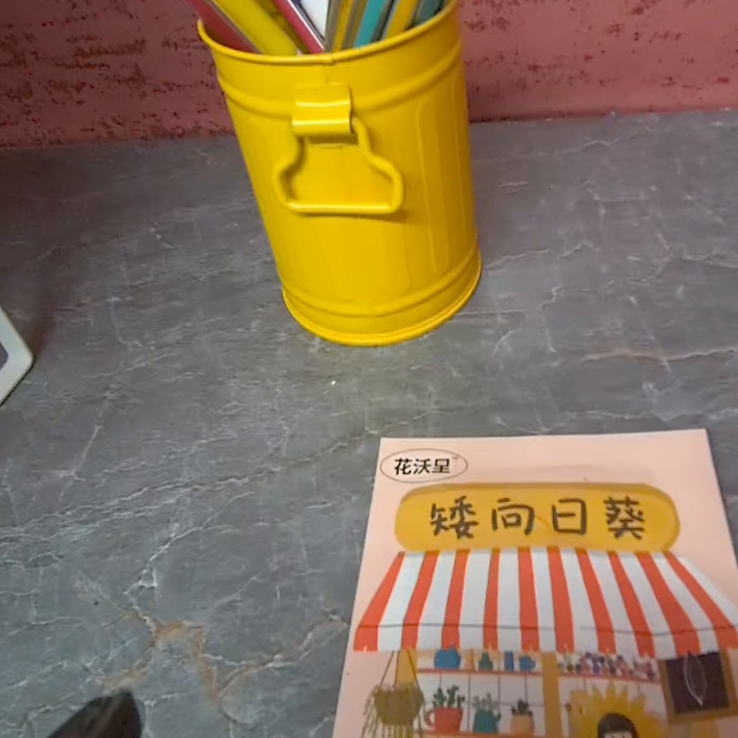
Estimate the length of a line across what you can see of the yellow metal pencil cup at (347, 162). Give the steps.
True size: about 11.0 cm
Opposite edges: (333, 53), (371, 345)
Apparent size = sqrt((371 - 333)^2 + (345 - 53)^2) = 294 px
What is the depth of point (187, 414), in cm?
26.7
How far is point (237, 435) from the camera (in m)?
0.257
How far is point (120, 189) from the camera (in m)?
0.392
